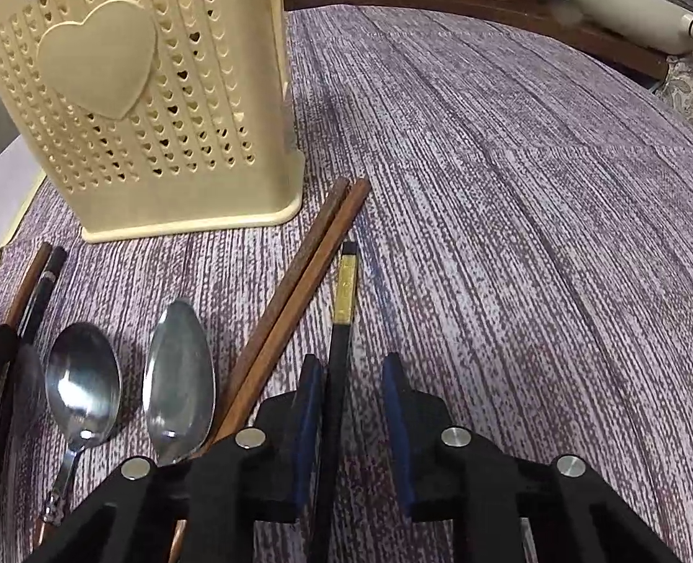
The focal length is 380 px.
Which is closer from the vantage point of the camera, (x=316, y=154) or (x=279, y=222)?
(x=279, y=222)

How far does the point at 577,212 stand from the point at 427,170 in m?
0.086

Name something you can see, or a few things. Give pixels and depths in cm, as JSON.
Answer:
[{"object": "counter", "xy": [535, 190], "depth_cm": 18.5}, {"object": "black gold-banded chopstick", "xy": [345, 289], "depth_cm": 14.9}]

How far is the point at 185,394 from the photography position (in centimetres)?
11.3

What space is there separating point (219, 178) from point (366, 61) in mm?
221

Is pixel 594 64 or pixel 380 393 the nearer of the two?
pixel 380 393

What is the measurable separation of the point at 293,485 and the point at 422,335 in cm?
8.3

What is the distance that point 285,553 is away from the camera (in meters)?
0.094

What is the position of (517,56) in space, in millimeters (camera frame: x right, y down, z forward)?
(178, -232, 317)

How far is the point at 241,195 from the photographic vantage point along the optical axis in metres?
0.167

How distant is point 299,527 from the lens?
0.327 ft

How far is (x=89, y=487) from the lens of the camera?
4.08 inches

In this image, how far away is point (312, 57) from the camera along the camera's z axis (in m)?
0.318

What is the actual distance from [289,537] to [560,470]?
81 mm

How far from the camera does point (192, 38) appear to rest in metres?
0.105

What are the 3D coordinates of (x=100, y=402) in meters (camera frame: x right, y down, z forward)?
(-0.088, 0.044, 0.111)

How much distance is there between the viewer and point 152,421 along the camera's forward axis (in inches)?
4.38
